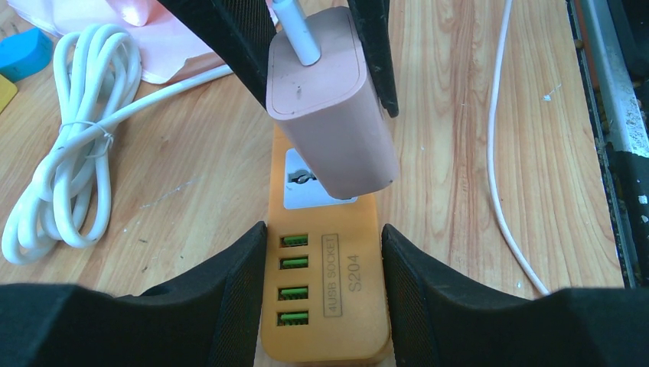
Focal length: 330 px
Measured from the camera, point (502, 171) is seventeen centimetres away.
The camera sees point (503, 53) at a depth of twenty-one centimetres.
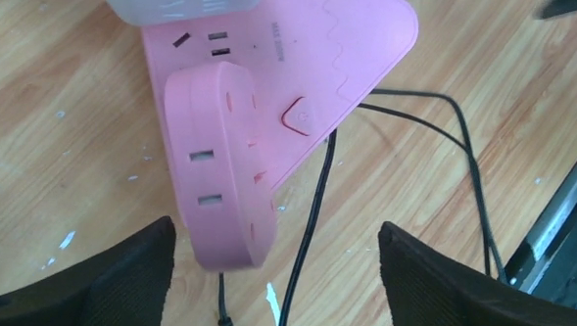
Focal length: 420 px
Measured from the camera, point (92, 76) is eighteen centimetres away.
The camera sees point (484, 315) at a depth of seven centimetres.
